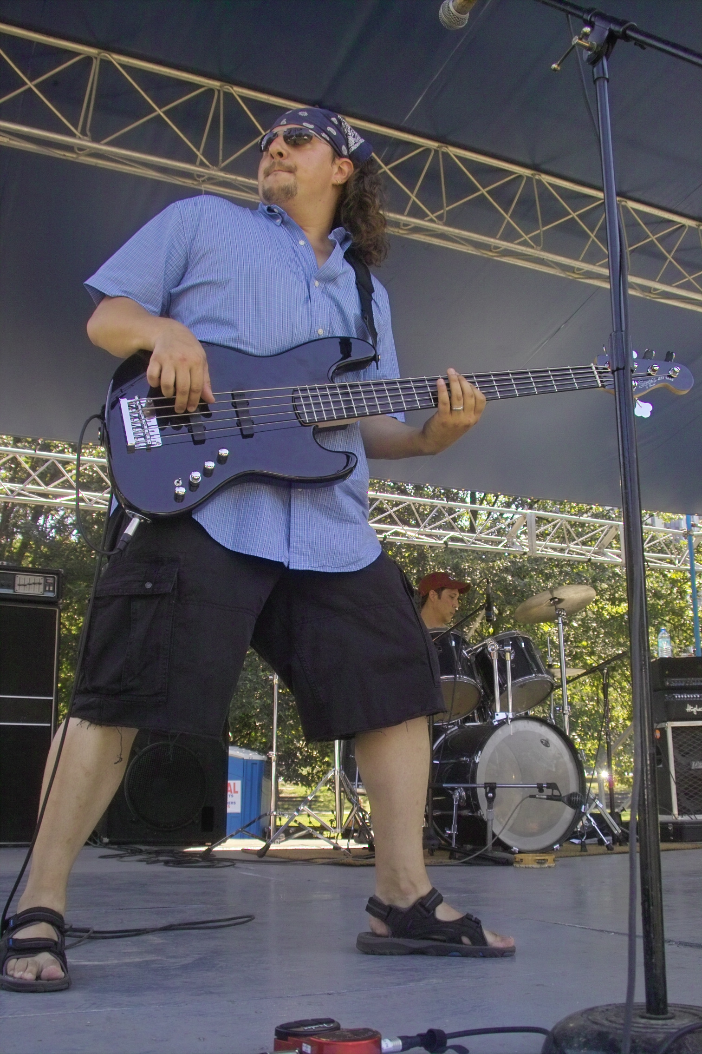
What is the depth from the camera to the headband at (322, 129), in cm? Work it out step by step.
Edges: (282, 114), (373, 151)
True size across the line of sight ≈ 21.0 cm
Size in pixels = sqrt((373 - 282)^2 + (151 - 114)^2) = 98 px
Focal length ≈ 990 px
Distance from the camera = focal length * true size / size in pixels = 990 * 21.0 / 98 = 212.1 cm
